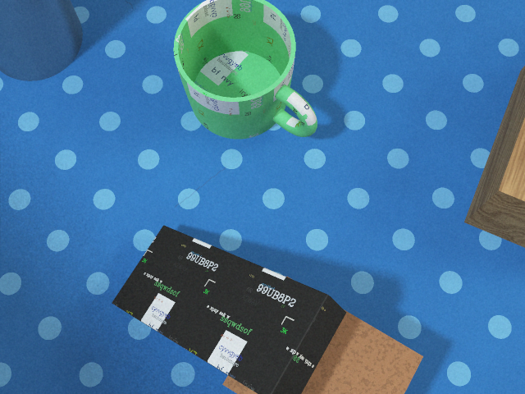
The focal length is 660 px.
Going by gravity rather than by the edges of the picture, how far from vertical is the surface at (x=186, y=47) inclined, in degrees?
2
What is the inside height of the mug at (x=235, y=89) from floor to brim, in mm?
59
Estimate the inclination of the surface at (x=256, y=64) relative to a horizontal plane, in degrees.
0
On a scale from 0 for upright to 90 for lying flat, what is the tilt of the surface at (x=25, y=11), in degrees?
0
